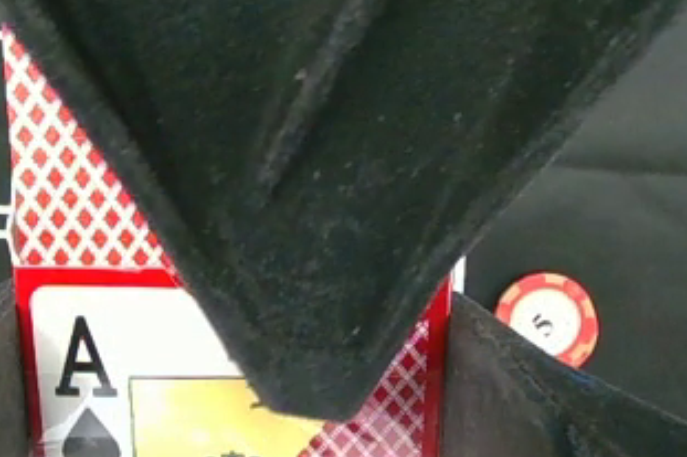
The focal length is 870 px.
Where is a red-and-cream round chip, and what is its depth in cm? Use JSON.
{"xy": [544, 305], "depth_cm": 34.0}
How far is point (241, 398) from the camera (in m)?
0.13
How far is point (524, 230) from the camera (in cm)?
34.7
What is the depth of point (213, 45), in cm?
7.7
